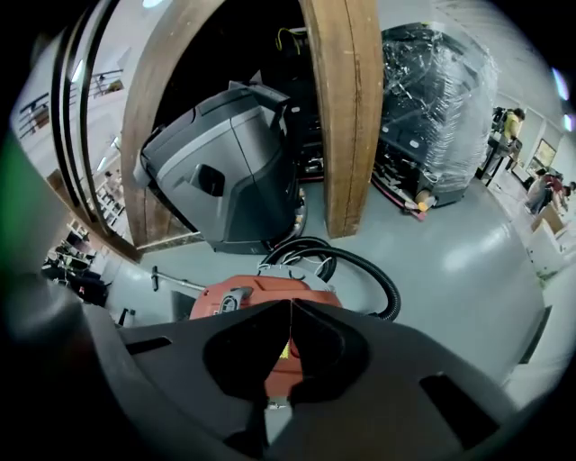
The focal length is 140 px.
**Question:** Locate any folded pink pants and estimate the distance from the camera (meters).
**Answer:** I can't see the folded pink pants here.

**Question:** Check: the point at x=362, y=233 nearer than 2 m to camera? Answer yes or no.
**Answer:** Yes.

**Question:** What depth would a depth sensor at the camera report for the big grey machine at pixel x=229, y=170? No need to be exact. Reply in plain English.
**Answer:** Its depth is about 0.39 m.

